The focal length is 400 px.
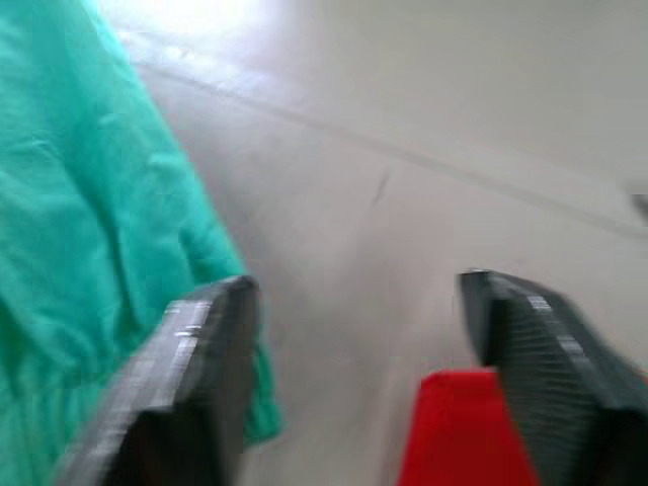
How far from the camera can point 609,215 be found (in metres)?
0.152

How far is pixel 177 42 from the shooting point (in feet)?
0.710

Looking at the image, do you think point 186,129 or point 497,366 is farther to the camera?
point 186,129

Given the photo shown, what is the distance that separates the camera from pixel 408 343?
0.126 meters

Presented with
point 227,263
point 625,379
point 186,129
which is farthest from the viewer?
point 186,129

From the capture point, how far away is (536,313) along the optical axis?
7.3cm

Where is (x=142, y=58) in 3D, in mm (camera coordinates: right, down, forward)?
(-97, -97, 208)

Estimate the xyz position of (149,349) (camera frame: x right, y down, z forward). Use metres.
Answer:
(-0.029, 0.018, 0.065)

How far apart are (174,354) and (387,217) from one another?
0.350 feet

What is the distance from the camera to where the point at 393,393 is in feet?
0.385

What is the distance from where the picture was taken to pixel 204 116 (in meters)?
0.185

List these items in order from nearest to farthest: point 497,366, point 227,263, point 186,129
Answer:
point 497,366
point 227,263
point 186,129

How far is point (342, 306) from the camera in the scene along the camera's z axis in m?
0.135

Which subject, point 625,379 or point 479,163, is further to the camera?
point 479,163

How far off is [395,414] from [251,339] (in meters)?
0.051

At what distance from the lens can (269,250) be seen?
145mm

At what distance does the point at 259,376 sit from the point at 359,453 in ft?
0.116

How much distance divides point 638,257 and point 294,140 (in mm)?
142

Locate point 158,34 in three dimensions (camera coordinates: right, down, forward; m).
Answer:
(-0.093, -0.116, 0.220)

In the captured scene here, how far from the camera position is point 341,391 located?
118 mm

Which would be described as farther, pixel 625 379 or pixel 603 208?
pixel 603 208

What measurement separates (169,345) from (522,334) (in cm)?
6.5

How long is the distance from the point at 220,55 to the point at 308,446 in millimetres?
193
